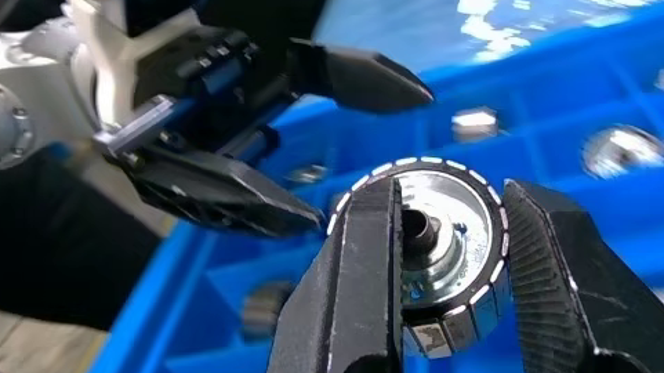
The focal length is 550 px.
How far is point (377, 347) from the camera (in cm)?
6.1
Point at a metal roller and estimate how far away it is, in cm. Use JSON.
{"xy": [456, 236], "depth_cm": 9.9}
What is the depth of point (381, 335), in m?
0.062
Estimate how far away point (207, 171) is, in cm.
17.3
